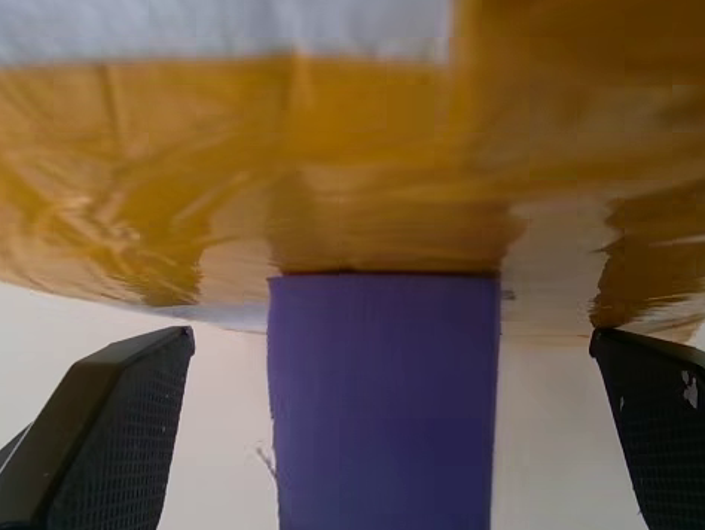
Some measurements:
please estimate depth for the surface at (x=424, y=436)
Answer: Approximately 0.070 m
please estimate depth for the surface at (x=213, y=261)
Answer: Approximately 0.075 m
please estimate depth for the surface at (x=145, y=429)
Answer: Approximately 0.080 m
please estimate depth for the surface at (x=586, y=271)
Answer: Approximately 0.072 m
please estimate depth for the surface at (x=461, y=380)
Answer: Approximately 0.070 m
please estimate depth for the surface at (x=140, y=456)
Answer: Approximately 0.078 m
